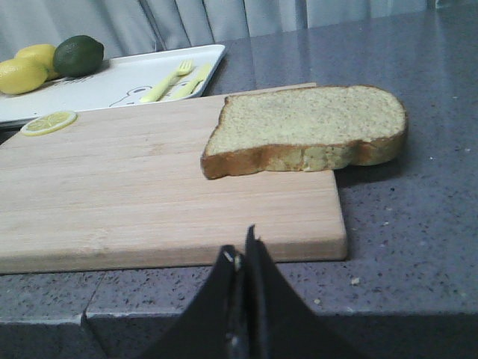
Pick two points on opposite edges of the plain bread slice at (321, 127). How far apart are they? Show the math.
Actual size ≈ 14.0 cm
Edge pixels: (211, 135), (406, 121)
Size in the image = √((406 - 211)² + (135 - 121)²) = 196 px
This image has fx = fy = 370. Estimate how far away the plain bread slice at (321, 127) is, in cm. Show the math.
Distance = focal length · actual size / size in the image = 370 · 14.0 / 196 = 26.4 cm
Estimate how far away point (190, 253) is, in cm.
20.8
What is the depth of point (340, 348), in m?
0.063
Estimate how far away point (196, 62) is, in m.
0.609
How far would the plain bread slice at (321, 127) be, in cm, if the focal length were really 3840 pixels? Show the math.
Distance = focal length · actual size / size in the image = 3840 · 14.0 / 196 = 274.3 cm
